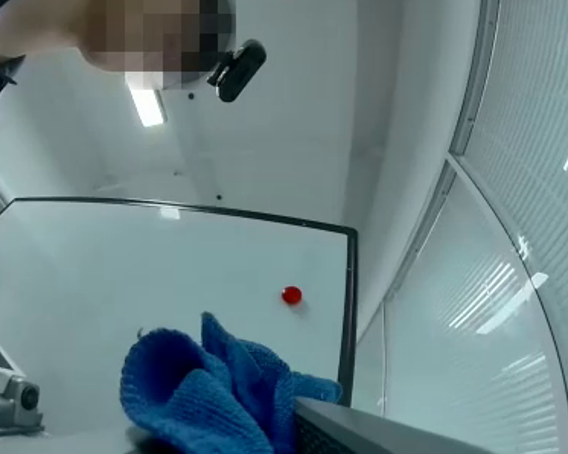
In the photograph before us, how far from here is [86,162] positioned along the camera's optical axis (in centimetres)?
200.5

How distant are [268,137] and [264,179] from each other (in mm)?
363

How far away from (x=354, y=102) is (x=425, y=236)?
1.130 meters

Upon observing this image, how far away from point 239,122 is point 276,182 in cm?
58.4

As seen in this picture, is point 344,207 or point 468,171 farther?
point 344,207

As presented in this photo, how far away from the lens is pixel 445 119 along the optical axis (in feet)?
3.044

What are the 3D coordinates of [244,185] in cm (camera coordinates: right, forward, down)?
(-35.9, 215.7, -39.2)

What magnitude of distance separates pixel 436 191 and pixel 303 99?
3.894ft

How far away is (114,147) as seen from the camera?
1962 millimetres

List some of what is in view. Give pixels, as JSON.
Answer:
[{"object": "cloth", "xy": [203, 413]}]

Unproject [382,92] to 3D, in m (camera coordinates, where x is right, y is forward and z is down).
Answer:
(0.703, 1.585, -0.993)

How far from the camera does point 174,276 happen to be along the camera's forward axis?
1.098 feet

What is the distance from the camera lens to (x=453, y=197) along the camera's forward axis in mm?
892

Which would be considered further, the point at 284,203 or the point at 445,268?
the point at 284,203

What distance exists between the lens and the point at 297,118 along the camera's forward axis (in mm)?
1789

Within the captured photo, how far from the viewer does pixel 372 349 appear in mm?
1432

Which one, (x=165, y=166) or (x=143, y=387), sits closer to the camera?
(x=143, y=387)

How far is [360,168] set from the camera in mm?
1928
